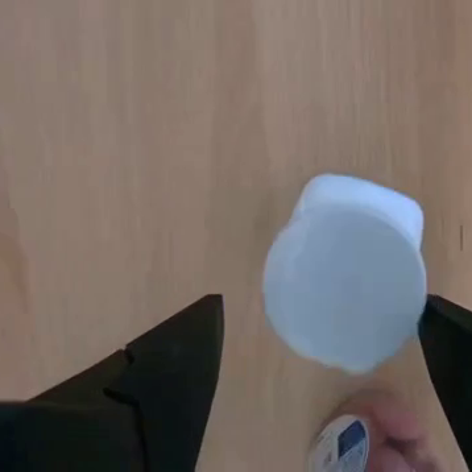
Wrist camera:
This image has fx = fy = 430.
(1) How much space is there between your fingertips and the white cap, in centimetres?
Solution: 1.1
